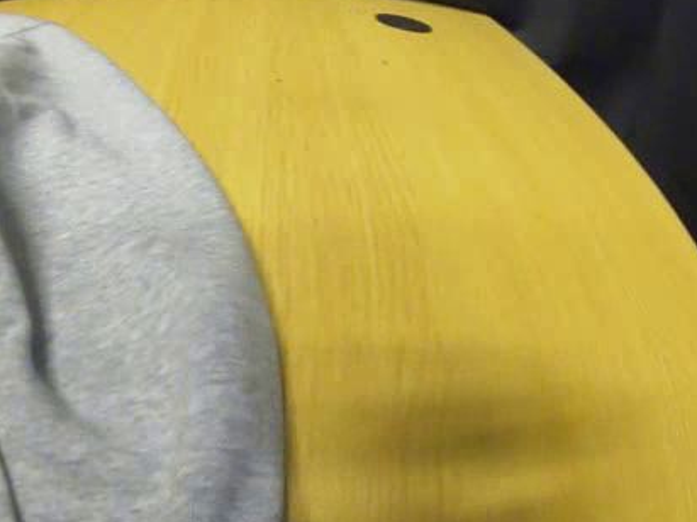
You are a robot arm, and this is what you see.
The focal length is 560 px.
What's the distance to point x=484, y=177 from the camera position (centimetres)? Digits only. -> 31.0
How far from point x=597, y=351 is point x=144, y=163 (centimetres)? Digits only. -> 22.8
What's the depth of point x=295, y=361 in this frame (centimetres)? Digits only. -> 19.1
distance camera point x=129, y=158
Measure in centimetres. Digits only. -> 24.5
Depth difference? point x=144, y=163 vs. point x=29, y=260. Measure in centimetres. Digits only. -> 5.5
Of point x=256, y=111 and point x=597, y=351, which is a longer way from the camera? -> point x=256, y=111
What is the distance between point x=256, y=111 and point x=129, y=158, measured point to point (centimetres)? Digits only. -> 10.0
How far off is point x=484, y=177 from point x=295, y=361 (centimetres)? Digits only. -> 18.3
